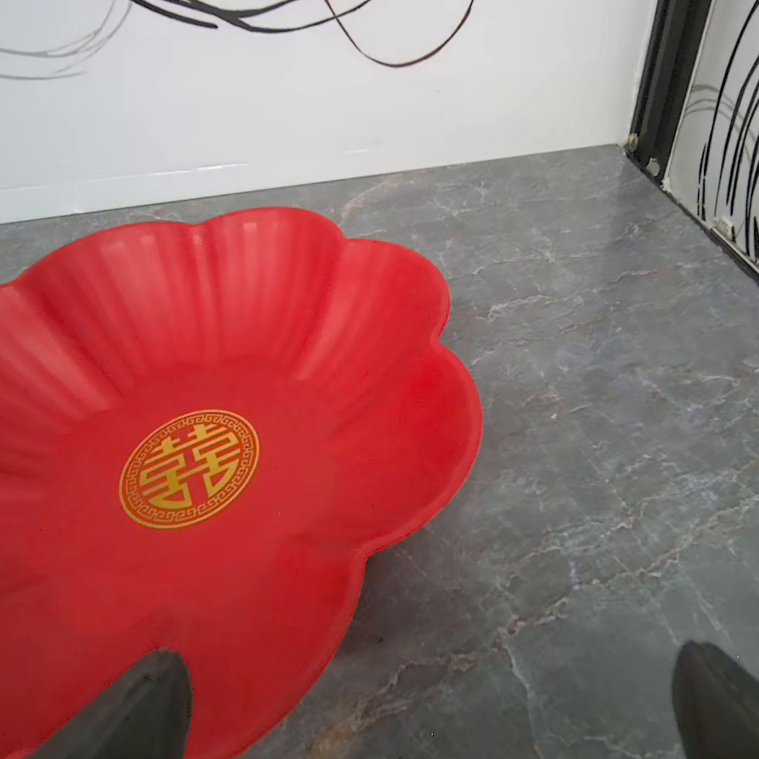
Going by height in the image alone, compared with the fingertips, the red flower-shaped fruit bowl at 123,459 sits higher.
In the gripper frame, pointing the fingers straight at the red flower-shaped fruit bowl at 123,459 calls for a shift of 13.8 centimeters left and 5.3 centimeters down.
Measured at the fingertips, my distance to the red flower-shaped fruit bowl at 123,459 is 20.2 centimeters.
